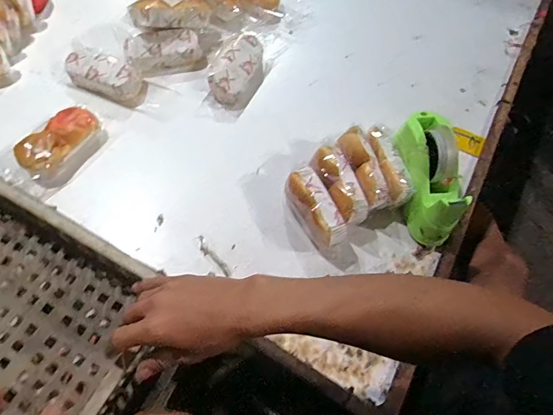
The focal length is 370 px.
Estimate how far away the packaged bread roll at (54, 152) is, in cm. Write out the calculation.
Edge pixels: (28, 173), (98, 119)
Actual size ≈ 14.9 cm
Apparent size = √((98 − 28)² + (173 − 119)²) = 88 px
Distance = focal length × actual size ÷ apparent size = 370 × 14.9 ÷ 88 = 62.6 cm
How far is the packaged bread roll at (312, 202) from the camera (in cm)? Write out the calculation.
Edge pixels: (292, 172), (336, 244)
Actual size ≈ 13.3 cm
Apparent size = √((336 − 292)² + (244 − 172)²) = 84 px
Distance = focal length × actual size ÷ apparent size = 370 × 13.3 ÷ 84 = 58.6 cm
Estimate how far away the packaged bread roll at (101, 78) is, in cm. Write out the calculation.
Edge pixels: (65, 59), (146, 93)
Actual size ≈ 16.3 cm
Apparent size = √((146 − 65)² + (93 − 59)²) = 88 px
Distance = focal length × actual size ÷ apparent size = 370 × 16.3 ÷ 88 = 68.5 cm
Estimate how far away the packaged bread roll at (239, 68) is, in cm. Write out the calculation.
Edge pixels: (239, 35), (238, 110)
Actual size ≈ 14.3 cm
Apparent size = √((239 − 238)² + (110 − 35)²) = 75 px
Distance = focal length × actual size ÷ apparent size = 370 × 14.3 ÷ 75 = 70.5 cm
